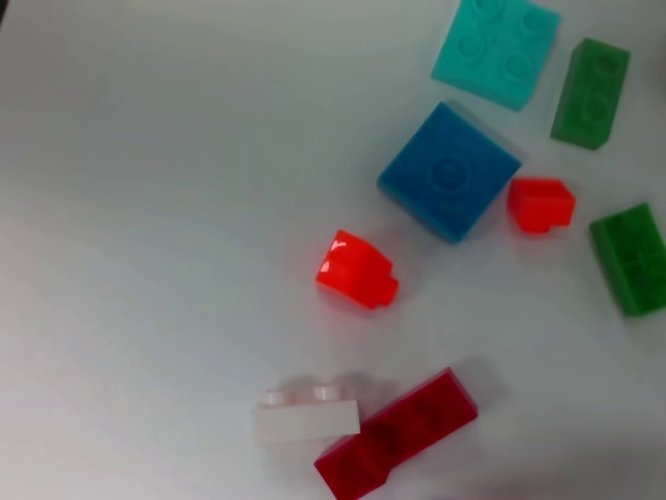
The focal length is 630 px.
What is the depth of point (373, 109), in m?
0.21
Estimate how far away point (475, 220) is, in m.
0.19
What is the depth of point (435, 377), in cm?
19.1
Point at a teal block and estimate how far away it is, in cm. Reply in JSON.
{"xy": [496, 50], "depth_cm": 20.1}
